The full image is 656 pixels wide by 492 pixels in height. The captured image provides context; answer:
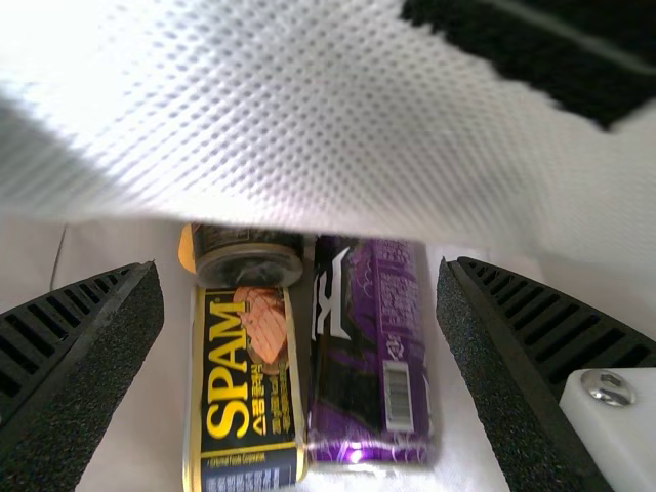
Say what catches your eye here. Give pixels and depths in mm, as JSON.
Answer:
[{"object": "SPAM tin", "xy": [246, 378], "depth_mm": 181}, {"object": "dark round-ended container", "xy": [250, 256], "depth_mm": 203}, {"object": "purple container", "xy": [368, 350], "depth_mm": 176}]

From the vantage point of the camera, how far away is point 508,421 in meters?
0.072

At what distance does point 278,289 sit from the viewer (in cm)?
21.0

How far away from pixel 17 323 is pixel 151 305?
1.30 inches

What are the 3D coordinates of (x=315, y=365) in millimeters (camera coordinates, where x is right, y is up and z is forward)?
(-6, -55, 183)

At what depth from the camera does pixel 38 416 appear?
0.203 feet

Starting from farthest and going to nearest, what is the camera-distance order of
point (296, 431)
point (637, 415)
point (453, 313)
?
point (296, 431) → point (453, 313) → point (637, 415)

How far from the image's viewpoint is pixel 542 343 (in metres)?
0.077

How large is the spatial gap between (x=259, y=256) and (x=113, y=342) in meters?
0.117

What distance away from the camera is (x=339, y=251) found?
204 millimetres

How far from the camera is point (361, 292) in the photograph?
0.623ft

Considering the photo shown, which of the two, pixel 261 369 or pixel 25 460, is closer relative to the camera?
pixel 25 460

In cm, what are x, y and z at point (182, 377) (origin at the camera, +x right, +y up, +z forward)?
(-7.1, -6.4, 19.4)

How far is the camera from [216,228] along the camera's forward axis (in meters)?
0.213

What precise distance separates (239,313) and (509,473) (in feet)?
0.484

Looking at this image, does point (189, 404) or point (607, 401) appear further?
point (189, 404)

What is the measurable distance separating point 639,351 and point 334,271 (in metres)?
0.139

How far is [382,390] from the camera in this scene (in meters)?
0.167
